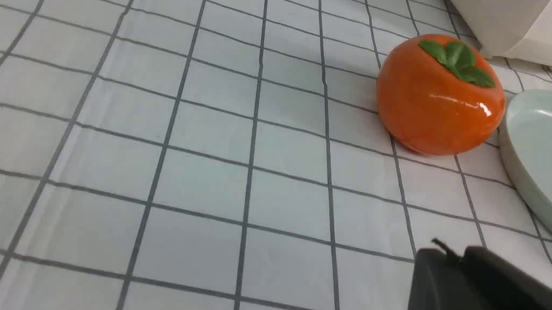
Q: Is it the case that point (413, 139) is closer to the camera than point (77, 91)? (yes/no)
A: No
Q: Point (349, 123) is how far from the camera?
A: Approximately 31.7 cm
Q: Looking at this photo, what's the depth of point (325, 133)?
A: Approximately 30.3 cm
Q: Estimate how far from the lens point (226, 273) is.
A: Approximately 21.4 cm
